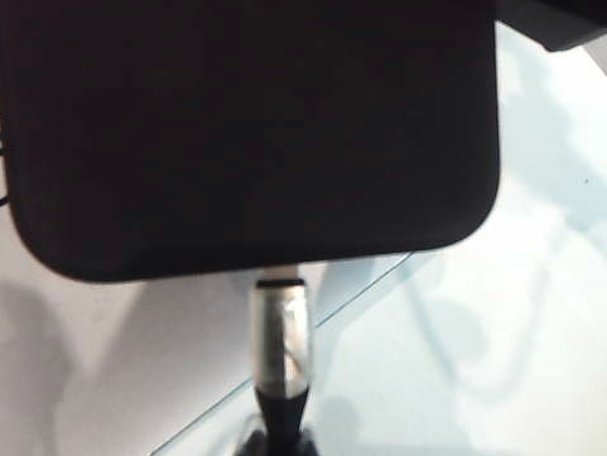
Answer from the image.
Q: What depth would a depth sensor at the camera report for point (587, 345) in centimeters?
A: about 28.1 centimetres
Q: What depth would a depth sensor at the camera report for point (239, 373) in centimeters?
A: about 19.9 centimetres
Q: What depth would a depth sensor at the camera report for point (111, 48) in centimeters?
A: about 8.0 centimetres
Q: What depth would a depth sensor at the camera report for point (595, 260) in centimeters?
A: about 30.6 centimetres
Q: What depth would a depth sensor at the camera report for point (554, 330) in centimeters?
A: about 27.8 centimetres
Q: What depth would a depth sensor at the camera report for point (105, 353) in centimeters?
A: about 18.7 centimetres
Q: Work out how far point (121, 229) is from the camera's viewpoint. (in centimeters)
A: about 8.2 centimetres
